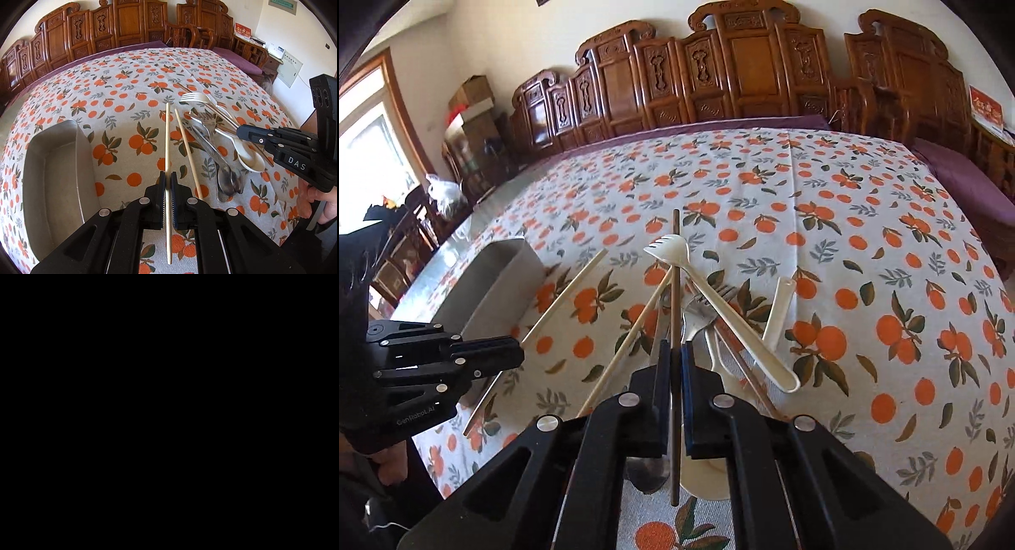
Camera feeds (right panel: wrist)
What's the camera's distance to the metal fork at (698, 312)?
7.4 inches

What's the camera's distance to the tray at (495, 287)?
8.9 inches

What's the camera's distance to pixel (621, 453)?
2.4 inches

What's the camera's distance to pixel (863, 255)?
7.9 inches

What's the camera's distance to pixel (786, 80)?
31.3 inches

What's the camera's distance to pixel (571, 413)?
6.8 inches

